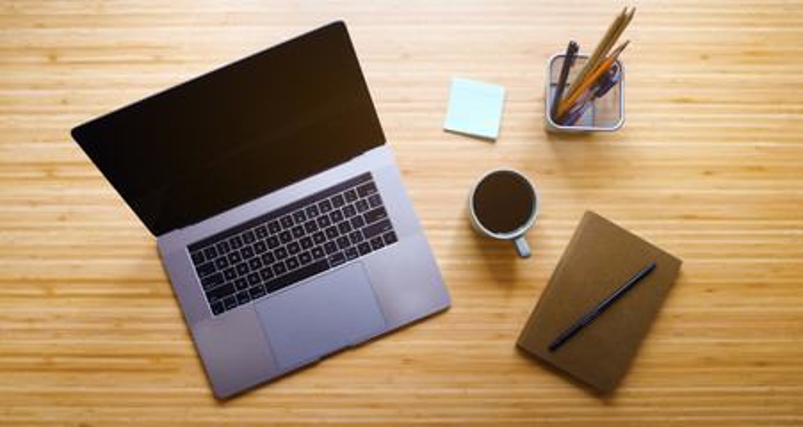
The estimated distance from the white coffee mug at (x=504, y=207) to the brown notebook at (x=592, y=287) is 17 centimetres.
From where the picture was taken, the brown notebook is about 83 centimetres away.
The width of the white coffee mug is 9 centimetres.
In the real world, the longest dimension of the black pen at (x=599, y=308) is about 18 centimetres.
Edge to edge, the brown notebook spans 15 centimetres.
